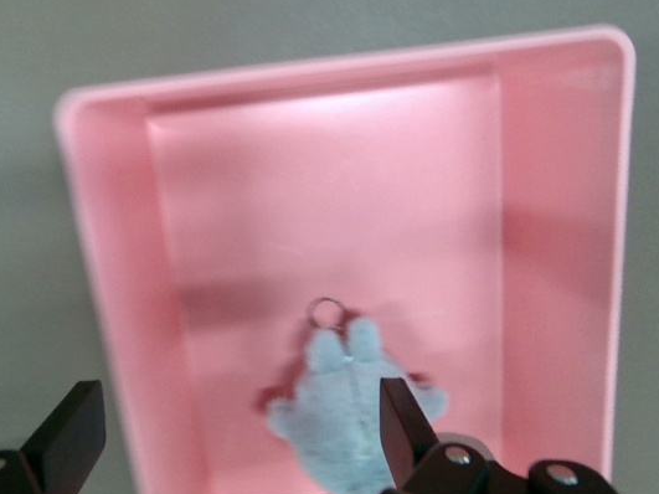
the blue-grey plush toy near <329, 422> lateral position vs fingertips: Right 4.5 centimetres.
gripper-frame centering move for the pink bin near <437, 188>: Right 11.6 centimetres; up 6.0 centimetres.
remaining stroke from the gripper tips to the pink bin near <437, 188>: 14.7 centimetres.
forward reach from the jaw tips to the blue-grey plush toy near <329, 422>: 10.9 centimetres.
